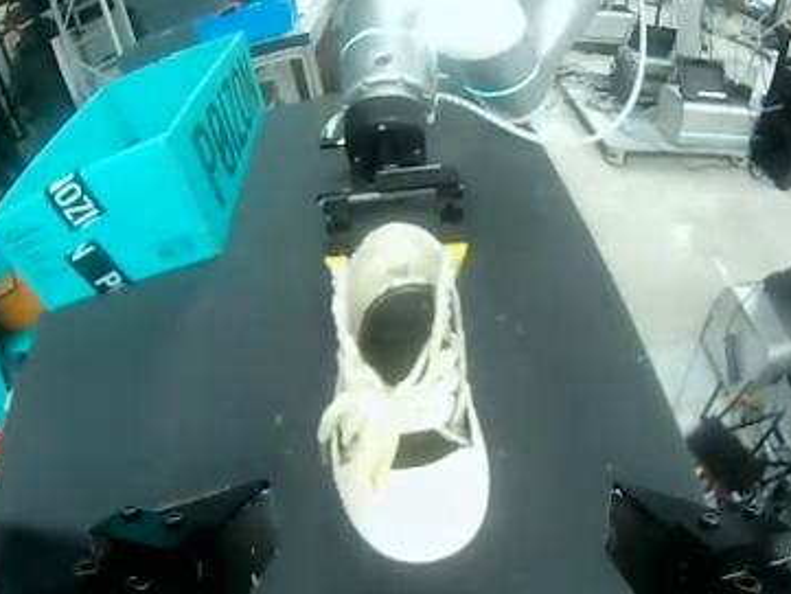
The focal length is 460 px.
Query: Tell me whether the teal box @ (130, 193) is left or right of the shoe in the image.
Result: left
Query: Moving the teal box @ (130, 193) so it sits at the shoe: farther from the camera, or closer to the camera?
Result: closer
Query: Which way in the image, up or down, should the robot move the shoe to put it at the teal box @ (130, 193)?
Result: up
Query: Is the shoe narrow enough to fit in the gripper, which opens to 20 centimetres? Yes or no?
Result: yes
